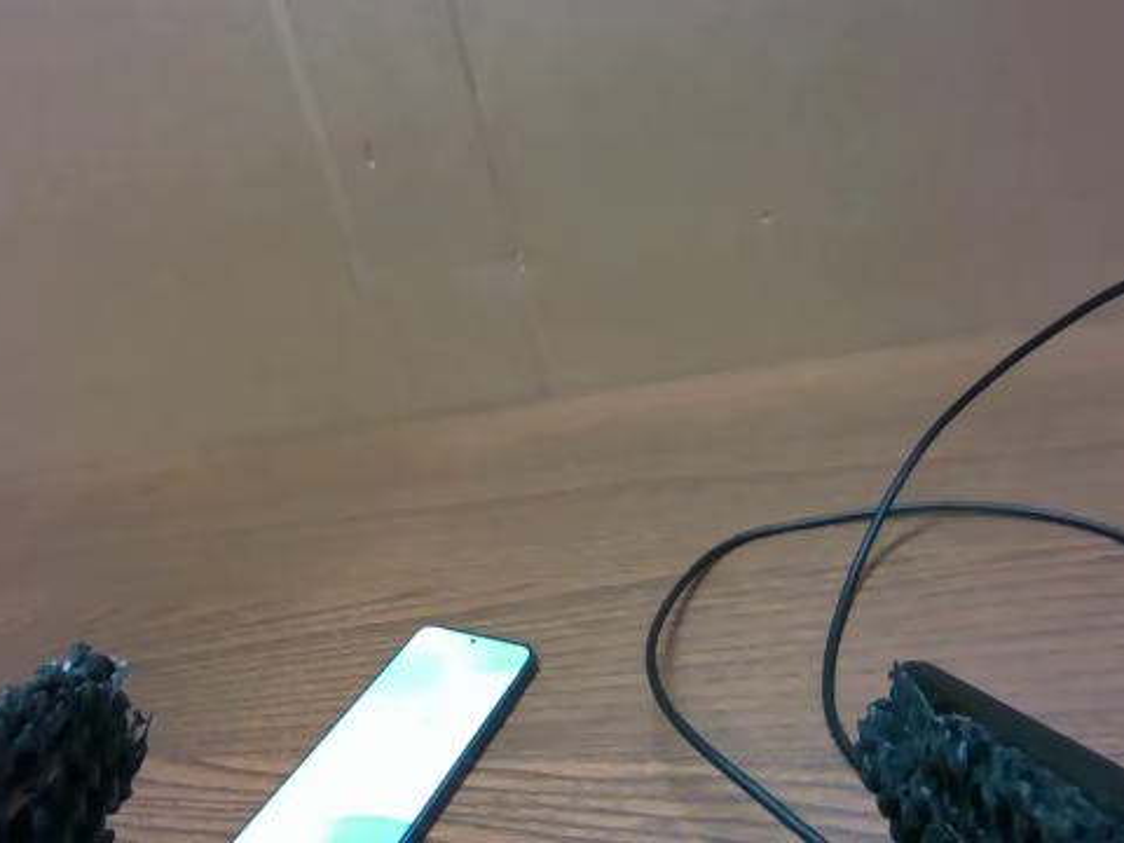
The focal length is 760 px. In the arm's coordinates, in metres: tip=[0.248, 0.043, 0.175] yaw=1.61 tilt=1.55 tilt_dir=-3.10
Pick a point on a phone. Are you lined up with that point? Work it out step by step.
Phone: at (366, 792)
Where the gripper would land, going straight down: below the picture
Offset right in the picture: about -0.114 m
Offset up in the picture: about 0.146 m
Picture right, in the arm's axes = (cos(yaw), sin(yaw)) = (cos(1.61), sin(1.61)) = (-0.039, 0.999)
Picture up, in the arm's axes = (-sin(yaw), cos(yaw)) = (-0.999, -0.039)
Move = offset right * picture right + offset up * picture up = -0.114 * (-0.039, 0.999) + 0.146 * (-0.999, -0.039) = (-0.141, -0.120) m
Goal = tip + move = (0.248, 0.043) + (-0.141, -0.120) = (0.107, -0.077) m
Distance to move = sqrt((-0.141)^2 + (-0.120)^2) = 0.185 m
Lined up (within 0.02 m)? 0.185 >= 0.02, so no
